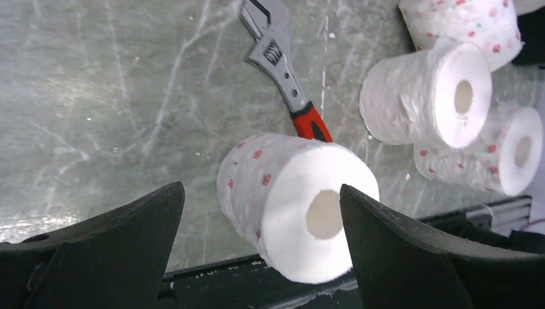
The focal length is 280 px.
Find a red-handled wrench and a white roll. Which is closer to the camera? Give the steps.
Red-handled wrench: pixel (263, 13), depth ≈ 27.0 cm
White roll: pixel (285, 173), depth ≈ 18.9 cm
Depths: 18.9 < 27.0
Answer: white roll
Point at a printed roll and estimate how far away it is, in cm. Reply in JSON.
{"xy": [477, 22], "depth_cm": 30.7}
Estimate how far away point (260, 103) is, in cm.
29.7
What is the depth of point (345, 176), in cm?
21.1
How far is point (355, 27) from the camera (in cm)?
34.3
